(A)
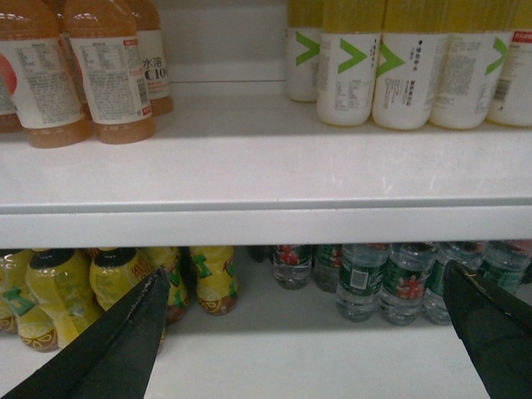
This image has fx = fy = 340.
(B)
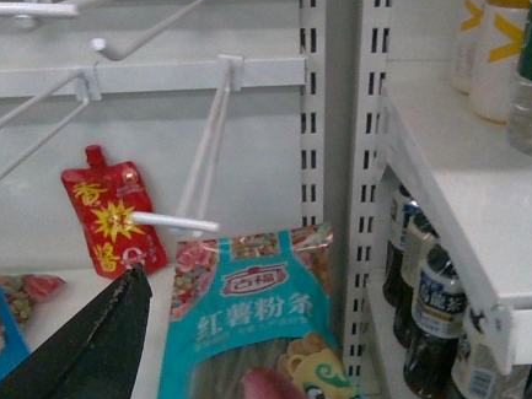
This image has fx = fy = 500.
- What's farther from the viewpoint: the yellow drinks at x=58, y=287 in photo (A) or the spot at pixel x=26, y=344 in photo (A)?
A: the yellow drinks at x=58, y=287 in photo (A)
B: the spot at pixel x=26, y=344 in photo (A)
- B
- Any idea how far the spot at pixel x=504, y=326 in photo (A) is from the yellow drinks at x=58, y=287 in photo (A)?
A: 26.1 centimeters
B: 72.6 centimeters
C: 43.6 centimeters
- C
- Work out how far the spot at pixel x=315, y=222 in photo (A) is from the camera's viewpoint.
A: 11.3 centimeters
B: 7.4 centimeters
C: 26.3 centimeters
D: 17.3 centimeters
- C
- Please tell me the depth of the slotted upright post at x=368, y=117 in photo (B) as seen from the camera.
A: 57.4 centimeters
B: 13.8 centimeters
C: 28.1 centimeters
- A
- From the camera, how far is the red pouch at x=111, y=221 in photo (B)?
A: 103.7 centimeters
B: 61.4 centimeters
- B
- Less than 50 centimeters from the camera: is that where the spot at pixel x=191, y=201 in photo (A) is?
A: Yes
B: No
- A
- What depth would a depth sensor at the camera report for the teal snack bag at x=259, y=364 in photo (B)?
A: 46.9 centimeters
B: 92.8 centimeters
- A
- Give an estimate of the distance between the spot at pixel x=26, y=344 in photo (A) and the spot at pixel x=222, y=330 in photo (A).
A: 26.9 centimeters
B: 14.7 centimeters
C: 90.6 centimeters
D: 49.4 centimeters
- A
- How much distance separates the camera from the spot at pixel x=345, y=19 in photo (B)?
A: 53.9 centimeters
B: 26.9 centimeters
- A
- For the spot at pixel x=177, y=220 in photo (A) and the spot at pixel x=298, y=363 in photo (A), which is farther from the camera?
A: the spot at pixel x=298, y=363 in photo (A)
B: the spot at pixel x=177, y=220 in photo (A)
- A
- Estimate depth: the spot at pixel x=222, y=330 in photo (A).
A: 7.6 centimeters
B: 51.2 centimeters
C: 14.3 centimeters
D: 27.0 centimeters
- B
